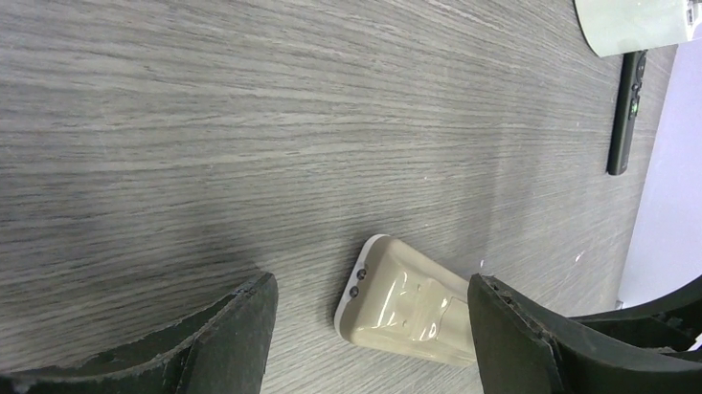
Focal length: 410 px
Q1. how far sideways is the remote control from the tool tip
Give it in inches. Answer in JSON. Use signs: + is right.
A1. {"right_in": 10.0}

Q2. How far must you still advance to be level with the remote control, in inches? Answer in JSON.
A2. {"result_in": 12.1}

